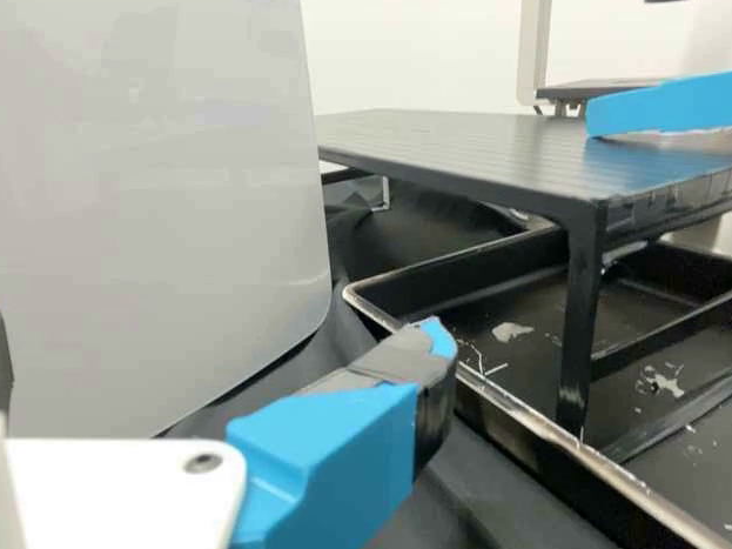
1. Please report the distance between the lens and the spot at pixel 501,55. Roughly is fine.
About 90 centimeters.
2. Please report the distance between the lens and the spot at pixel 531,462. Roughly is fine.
About 28 centimeters.
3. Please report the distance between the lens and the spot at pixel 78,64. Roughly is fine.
About 25 centimeters.
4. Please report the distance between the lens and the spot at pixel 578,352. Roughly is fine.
About 24 centimeters.
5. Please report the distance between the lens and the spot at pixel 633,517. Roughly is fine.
About 22 centimeters.
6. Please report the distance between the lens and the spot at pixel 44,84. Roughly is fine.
About 24 centimeters.
